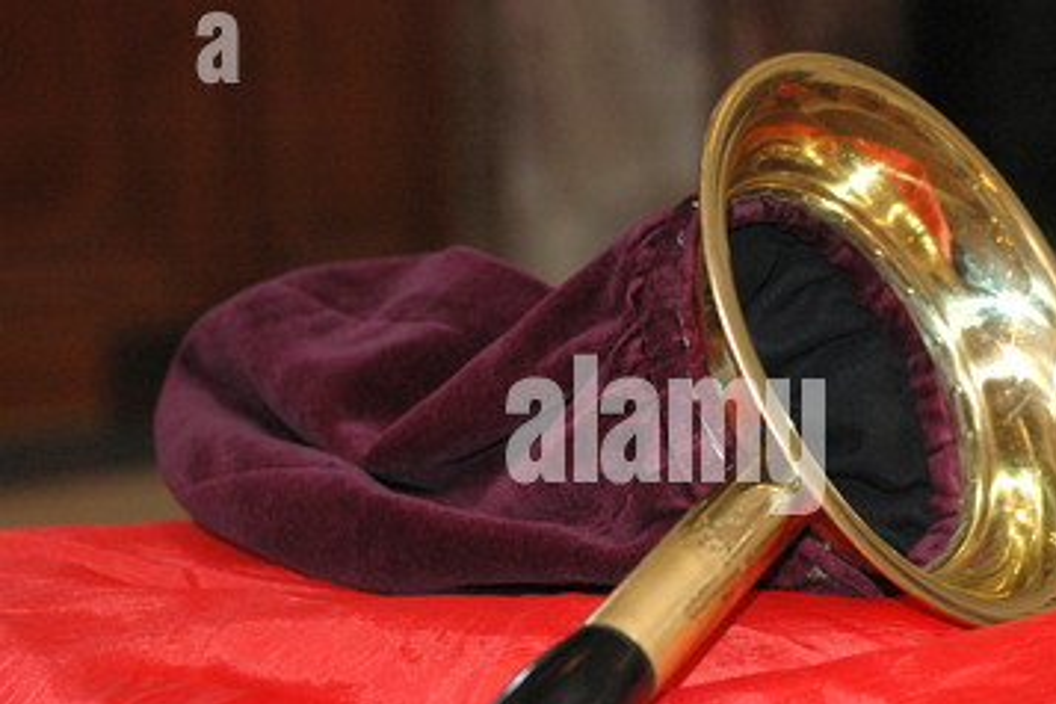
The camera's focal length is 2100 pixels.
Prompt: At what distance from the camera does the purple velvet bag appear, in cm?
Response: 65.6 centimetres

